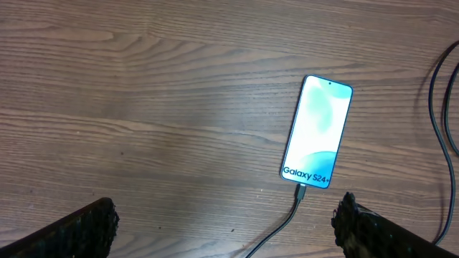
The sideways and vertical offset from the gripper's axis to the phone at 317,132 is 12.7 centimetres right and 8.1 centimetres down.
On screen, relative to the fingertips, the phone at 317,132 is higher.
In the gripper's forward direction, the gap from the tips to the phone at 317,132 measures 23.3 centimetres.
